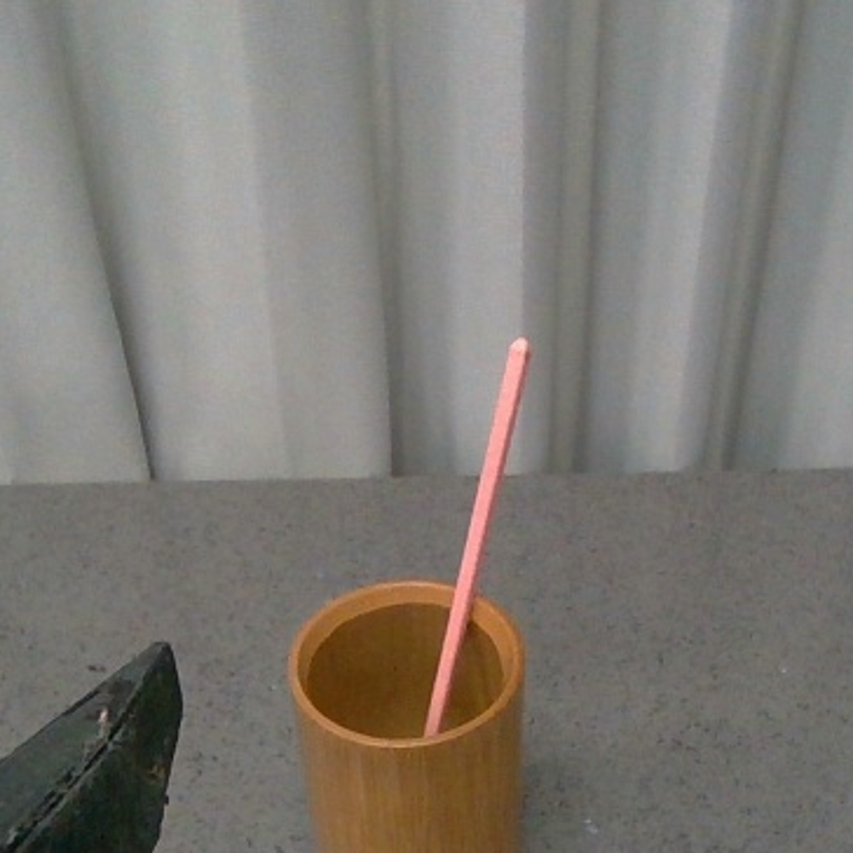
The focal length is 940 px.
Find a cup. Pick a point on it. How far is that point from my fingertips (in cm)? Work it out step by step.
Where the fingertips would meet: pixel (542, 668), depth: about 10.0 cm
Cup: pixel (413, 811), depth: about 30.0 cm
Ahead = object depth - fingertip depth = 30.0 - 10.0 = 20.0 cm
Right of the fingertips: about -2.6 cm
Down from the fingertips: about 9.2 cm
Straight-line distance = sqrt(ahead^2 + right^2 + down^2) = sqrt(20.0^2 + (-2.6)^2 + 9.2^2) = 22.2 cm
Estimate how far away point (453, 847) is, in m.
0.313
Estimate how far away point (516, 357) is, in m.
0.334
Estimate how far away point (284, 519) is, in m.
0.611
